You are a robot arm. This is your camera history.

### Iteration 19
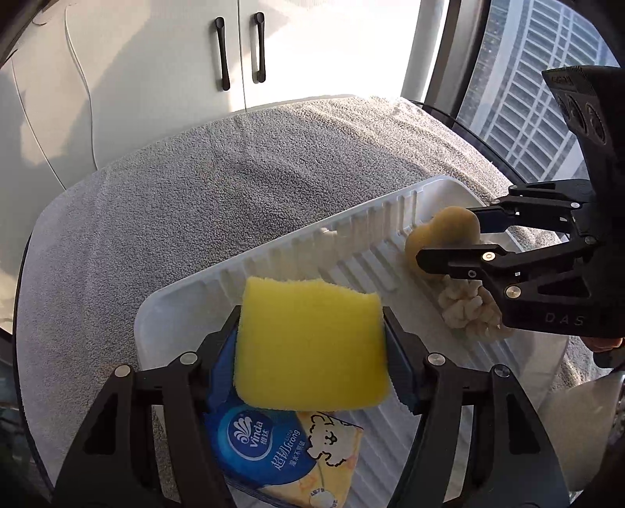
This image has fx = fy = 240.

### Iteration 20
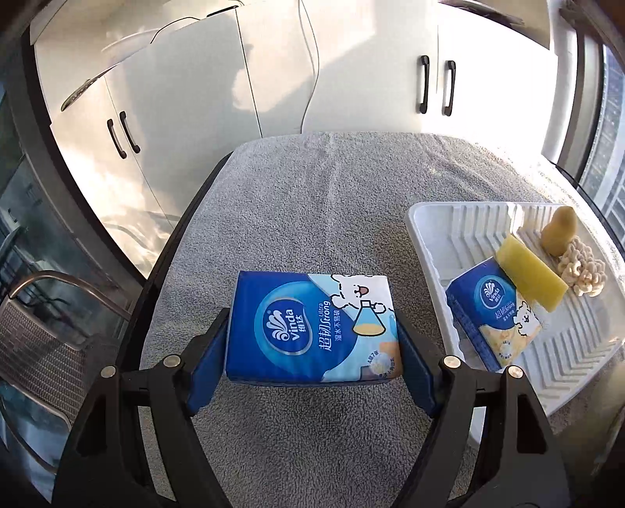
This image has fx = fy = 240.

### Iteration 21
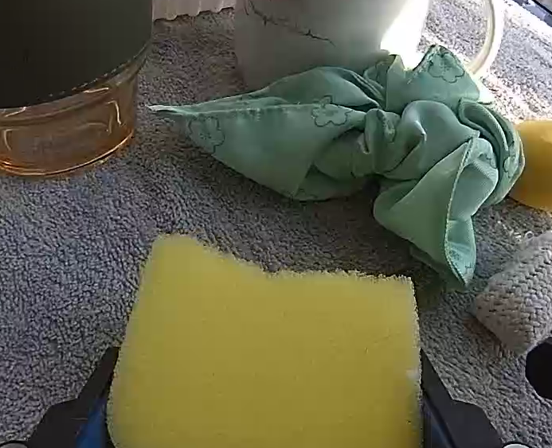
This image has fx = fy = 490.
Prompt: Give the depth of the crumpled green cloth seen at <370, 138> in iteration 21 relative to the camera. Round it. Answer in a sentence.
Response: The camera is separated from the crumpled green cloth seen at <370, 138> in iteration 21 by 0.16 m.

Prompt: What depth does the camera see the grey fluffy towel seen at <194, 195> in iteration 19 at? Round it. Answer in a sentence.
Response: The depth at the grey fluffy towel seen at <194, 195> in iteration 19 is 0.20 m.

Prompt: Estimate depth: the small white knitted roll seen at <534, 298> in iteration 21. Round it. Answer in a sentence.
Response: Looking through the camera, the small white knitted roll seen at <534, 298> in iteration 21 is about 0.14 m away.

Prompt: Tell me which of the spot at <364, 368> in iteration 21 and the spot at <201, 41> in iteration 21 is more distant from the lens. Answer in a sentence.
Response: Of the spot at <364, 368> in iteration 21 and the spot at <201, 41> in iteration 21, the one farther from the camera is the spot at <201, 41> in iteration 21.

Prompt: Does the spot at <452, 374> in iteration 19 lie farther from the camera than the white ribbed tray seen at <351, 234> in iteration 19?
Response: No.

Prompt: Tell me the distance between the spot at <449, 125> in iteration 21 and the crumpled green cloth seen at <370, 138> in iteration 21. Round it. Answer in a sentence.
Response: A straight line from the spot at <449, 125> in iteration 21 to the crumpled green cloth seen at <370, 138> in iteration 21 would be 0.03 m long.

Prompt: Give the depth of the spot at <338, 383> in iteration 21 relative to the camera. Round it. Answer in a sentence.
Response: The estimated depth of the spot at <338, 383> in iteration 21 from the camera is 0.10 m.

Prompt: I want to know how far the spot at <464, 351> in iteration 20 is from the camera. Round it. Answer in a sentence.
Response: The estimated depth of the spot at <464, 351> in iteration 20 from the camera is 0.13 m.

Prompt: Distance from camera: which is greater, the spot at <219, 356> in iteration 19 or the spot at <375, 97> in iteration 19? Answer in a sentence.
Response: Between the spot at <219, 356> in iteration 19 and the spot at <375, 97> in iteration 19, the object deeper in the scene is the spot at <375, 97> in iteration 19.

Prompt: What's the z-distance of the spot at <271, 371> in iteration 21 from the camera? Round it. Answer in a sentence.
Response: Measured from the camera, the spot at <271, 371> in iteration 21 is 0.10 m away.

